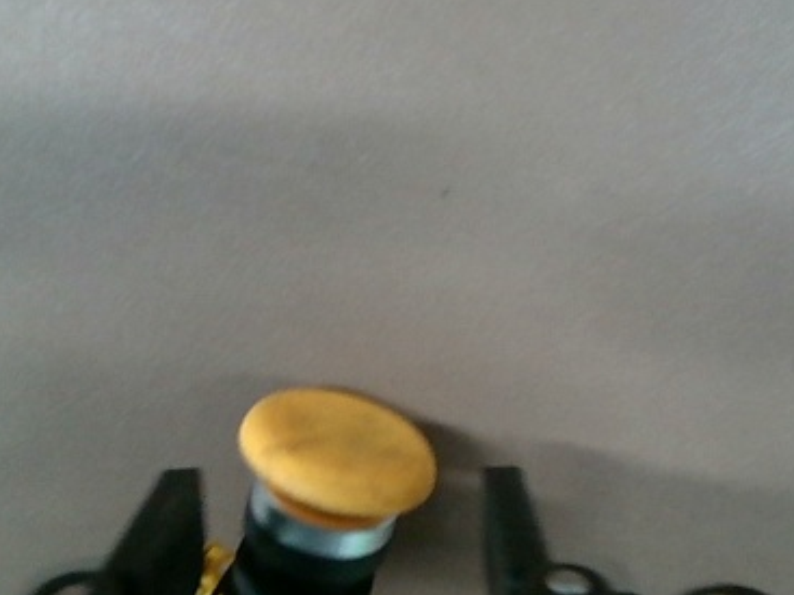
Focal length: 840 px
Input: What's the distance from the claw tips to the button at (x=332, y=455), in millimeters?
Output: 16
